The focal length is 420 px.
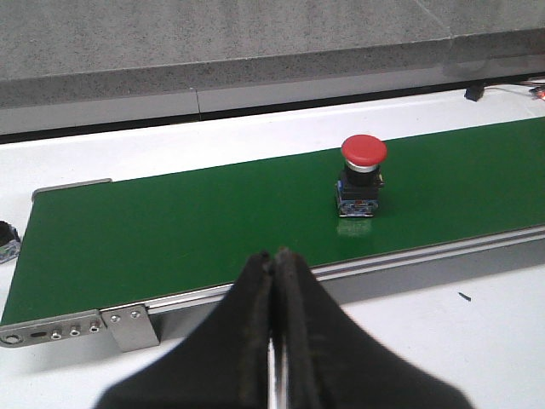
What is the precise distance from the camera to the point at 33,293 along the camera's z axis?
1.114ft

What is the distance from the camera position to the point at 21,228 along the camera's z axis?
0.477 m

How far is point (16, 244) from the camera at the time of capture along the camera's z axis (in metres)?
0.444

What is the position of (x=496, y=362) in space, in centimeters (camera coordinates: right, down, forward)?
(19.2, 15.2, 36.2)

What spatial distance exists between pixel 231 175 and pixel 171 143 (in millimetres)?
183

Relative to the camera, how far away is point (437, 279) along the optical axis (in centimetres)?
42.3

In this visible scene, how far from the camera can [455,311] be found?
39.8cm

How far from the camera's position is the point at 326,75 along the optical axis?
61.8cm

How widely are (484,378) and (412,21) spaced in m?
0.497

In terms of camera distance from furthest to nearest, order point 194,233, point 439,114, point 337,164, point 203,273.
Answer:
point 439,114 > point 337,164 > point 194,233 > point 203,273

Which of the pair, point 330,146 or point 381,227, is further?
point 330,146

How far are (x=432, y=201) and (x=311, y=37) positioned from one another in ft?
1.042

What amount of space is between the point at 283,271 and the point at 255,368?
0.119 feet

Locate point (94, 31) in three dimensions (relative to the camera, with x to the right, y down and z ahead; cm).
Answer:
(-26.4, -22.8, 62.1)

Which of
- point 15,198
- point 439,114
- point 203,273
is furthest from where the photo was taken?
point 439,114

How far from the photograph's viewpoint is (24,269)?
356 millimetres

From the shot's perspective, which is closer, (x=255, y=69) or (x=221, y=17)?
(x=255, y=69)

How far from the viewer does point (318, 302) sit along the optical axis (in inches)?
3.37

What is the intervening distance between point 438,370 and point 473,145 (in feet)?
0.785

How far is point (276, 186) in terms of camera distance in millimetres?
425

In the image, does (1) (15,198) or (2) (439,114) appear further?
(2) (439,114)

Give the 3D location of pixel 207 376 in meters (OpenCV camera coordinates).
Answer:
(-0.010, 0.028, 0.062)

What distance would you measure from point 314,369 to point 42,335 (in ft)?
1.088
